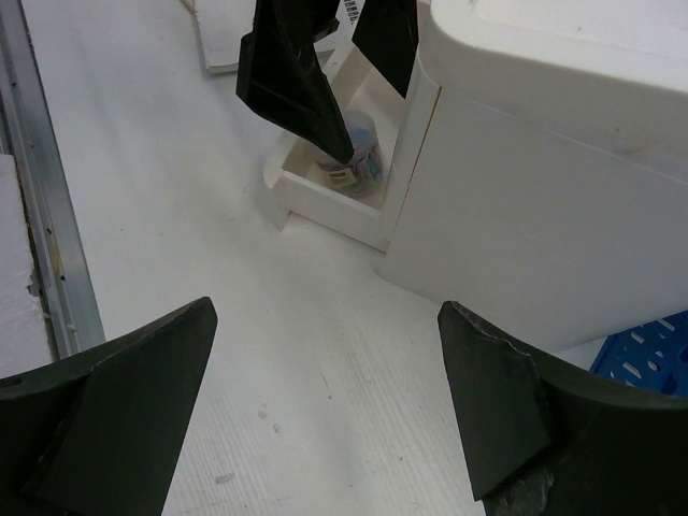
Guess how far the point at (x=312, y=232) is from the lens. (in cm) Roughly is fine. ~39 centimetres
Guess how far the point at (x=210, y=311) is from the lens. (in cm) Roughly is fine. ~15 centimetres
Guess how far the point at (x=37, y=425) is from the lens. (in cm) Roughly is fine. ~6 centimetres
